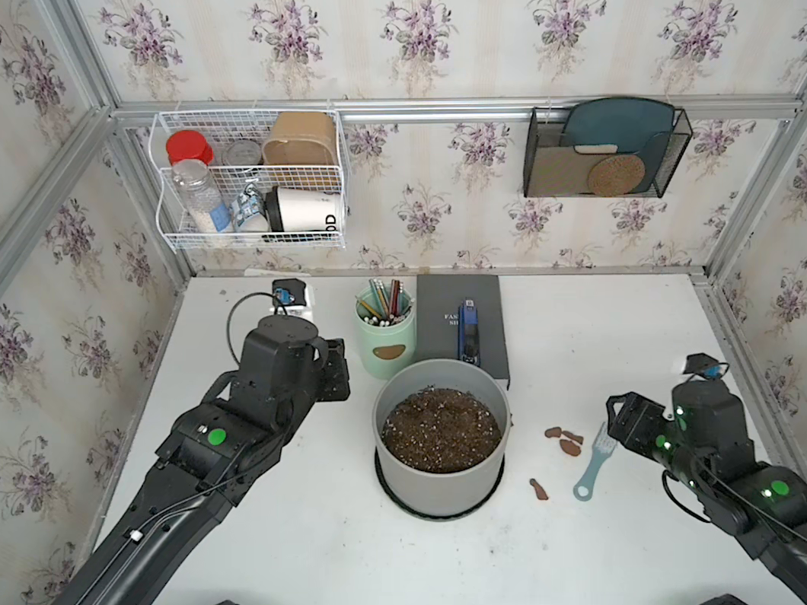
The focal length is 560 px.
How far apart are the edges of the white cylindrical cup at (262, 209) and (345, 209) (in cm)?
13.7
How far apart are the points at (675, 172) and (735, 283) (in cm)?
38.1
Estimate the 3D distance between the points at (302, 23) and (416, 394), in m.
0.621
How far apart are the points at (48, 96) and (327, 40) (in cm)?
42.8
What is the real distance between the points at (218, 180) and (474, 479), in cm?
64.6
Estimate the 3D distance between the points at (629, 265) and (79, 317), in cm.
109.9
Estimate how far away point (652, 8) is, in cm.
87.1
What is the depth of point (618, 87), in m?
0.973
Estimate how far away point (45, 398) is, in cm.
82.7
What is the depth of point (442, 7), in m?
0.872
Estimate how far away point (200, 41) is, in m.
0.895
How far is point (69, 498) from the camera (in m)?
0.873
